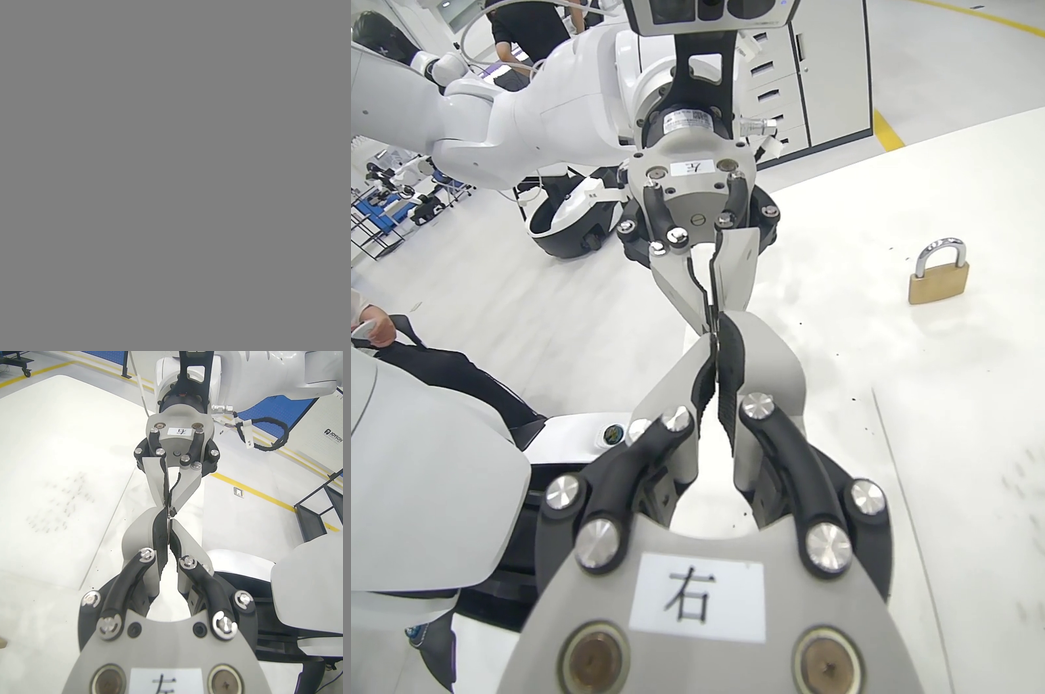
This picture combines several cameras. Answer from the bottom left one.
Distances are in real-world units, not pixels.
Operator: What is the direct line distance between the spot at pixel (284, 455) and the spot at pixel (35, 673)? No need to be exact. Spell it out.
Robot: Four hundred nine centimetres
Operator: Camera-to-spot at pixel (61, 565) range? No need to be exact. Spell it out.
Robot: Twenty-two centimetres
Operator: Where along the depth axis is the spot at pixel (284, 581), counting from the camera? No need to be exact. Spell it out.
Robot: Thirty-five centimetres
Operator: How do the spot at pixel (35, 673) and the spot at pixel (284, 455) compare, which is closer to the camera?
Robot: The spot at pixel (35, 673)
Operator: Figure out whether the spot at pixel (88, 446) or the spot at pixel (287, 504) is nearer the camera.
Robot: The spot at pixel (88, 446)
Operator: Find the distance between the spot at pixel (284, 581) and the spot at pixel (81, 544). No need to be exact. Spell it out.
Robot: Forty-three centimetres
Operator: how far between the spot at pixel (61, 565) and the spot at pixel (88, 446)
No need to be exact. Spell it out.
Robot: Twenty-nine centimetres
